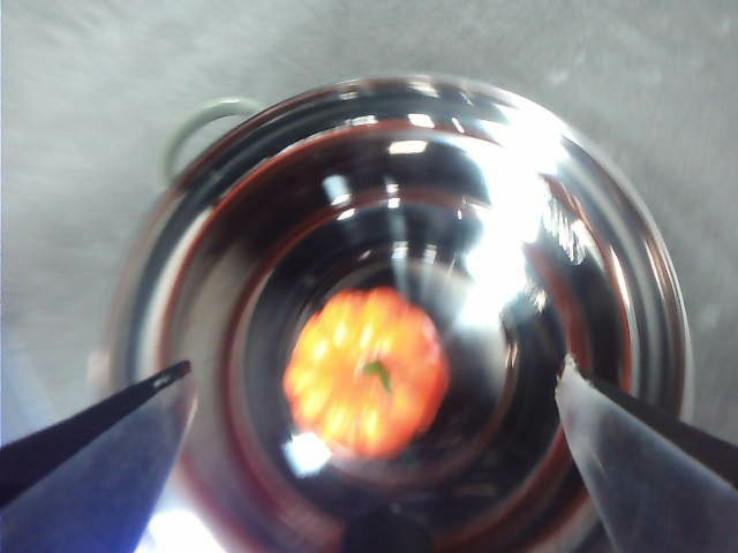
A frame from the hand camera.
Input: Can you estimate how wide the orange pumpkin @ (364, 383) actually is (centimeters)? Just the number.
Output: 7.4
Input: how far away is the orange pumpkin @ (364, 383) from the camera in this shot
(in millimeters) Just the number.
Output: 233
